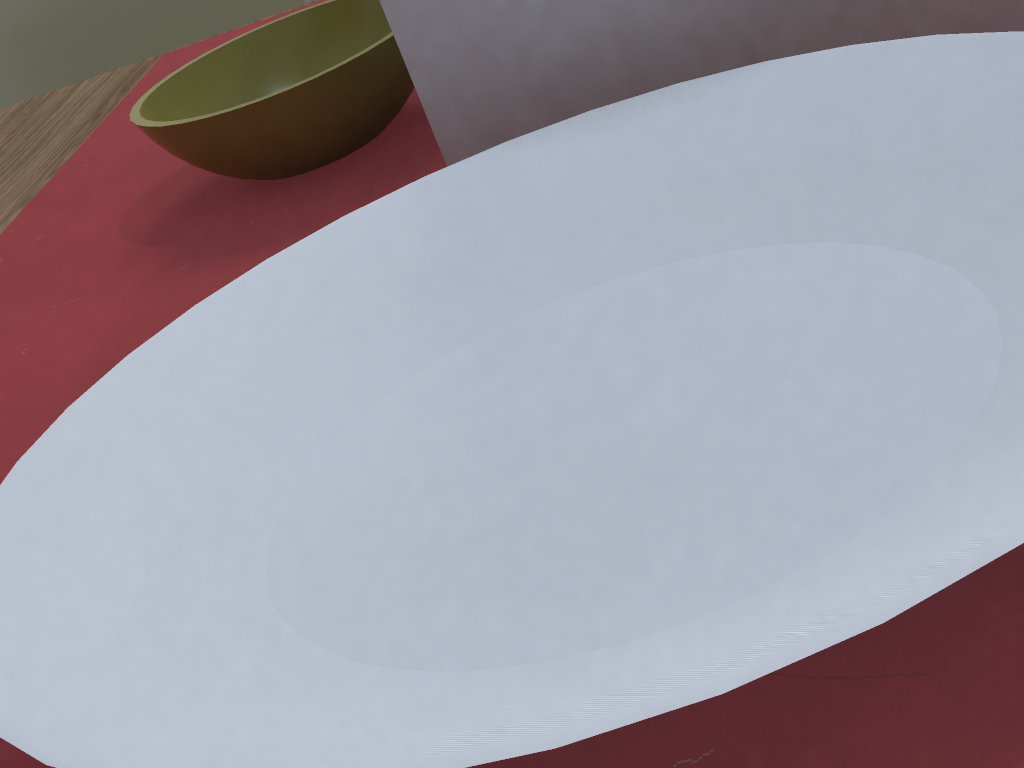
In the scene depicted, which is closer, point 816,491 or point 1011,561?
point 1011,561

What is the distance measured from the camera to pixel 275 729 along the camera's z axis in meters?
0.254

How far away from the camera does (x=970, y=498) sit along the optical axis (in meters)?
0.250

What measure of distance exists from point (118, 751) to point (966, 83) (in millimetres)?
200

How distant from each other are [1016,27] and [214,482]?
0.201 m

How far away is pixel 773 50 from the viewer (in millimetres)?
426

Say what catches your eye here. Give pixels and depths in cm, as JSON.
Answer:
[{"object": "bowl", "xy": [292, 114], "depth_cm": 50.3}]

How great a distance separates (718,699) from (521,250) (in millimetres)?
157

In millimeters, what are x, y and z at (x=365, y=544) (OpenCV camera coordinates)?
(-24, 26, 314)

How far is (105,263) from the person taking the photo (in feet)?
1.726

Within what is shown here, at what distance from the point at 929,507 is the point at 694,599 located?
0.034 m

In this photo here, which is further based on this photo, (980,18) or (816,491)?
(980,18)

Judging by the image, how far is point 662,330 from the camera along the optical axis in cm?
34.5

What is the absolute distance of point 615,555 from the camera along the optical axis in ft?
0.926

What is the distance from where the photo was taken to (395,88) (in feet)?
1.704

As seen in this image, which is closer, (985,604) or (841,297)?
(985,604)

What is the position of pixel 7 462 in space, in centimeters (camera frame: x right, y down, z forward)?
(-11.0, 1.7, 41.9)

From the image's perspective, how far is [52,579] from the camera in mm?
313
